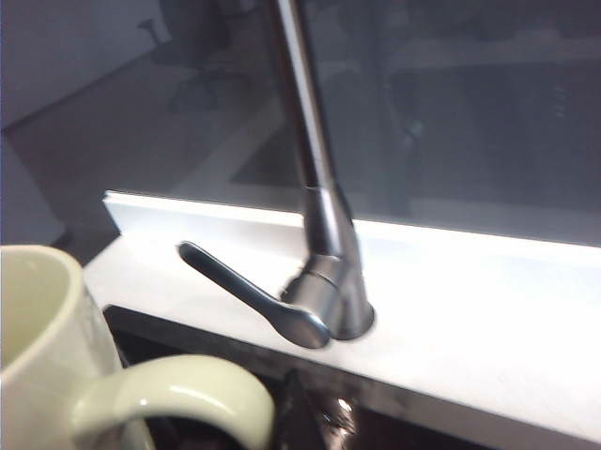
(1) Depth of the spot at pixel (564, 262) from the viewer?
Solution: Somewhere near 317 millimeters.
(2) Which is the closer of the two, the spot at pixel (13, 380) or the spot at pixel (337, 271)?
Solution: The spot at pixel (13, 380), I think.
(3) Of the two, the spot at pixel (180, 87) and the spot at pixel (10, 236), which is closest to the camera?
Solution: The spot at pixel (180, 87) is the nearer one.
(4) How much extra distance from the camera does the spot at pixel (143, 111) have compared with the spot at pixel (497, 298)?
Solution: Just about 60 millimeters.
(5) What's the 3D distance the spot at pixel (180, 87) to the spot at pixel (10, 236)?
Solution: Straight line: 506 millimeters.
